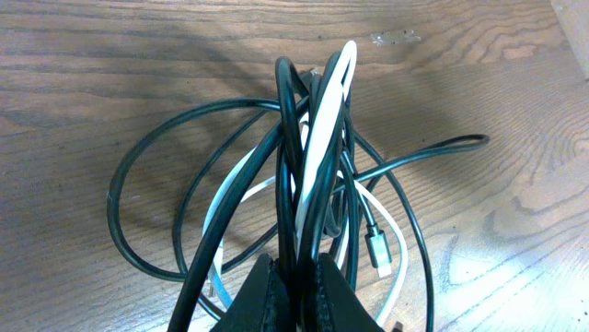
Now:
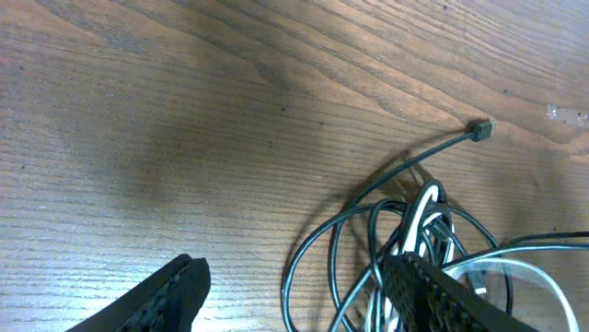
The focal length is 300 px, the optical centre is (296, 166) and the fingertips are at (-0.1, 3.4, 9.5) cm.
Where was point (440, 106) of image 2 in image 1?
[252, 76]
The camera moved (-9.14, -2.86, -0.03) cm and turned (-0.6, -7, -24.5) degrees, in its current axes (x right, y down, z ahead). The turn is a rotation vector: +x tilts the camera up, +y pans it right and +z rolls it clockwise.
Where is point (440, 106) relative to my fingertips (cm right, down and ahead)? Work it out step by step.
Same point in image 1: (252, 76)
Lens distortion: small
Corrected for the turn = (252, 76) rotated by (0.6, 7, 24.5) degrees = (330, 70)
Parallax in x = 330 - 440 = -110 px
Pixels from centre = 330 - 296 = 34 px
Depth = (focal length * move right - pixels from centre * move ahead) / parallax = (300 * (-9.14) - 34 * (-0.03)) / (-110) = (-2742 - (-1.02)) / (-110) = -2740.98 / (-110) = 24.9 cm
Right of the camera = (x - centre x) * depth / focal length = (440 - 296) * 24.9 / 300 = 12.0 cm
Down from the camera = (y - centre y) * depth / focal length = (106 - 166) * 24.9 / 300 = -5.0 cm
Offset = (right, down, depth) - fingertips = (12.0, -5.0, 24.9) - (-0.1, 3.4, 9.5) = (12.1, -8.4, 15.4) cm
Would closing now pinch that exact spot? no
